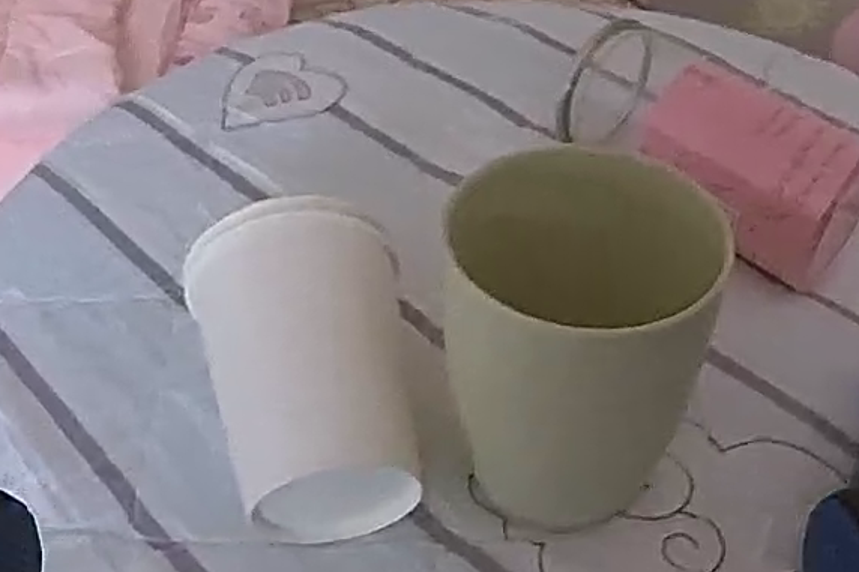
**Which way does the white paper cup seen at (x=289, y=289) slide in the picture if it's pulled away from the pale green cup seen at (x=589, y=267), right or left?**
left

**If the white paper cup seen at (x=289, y=289) were shoved to the right across the picture, would it head toward the middle or the edge?**
the middle

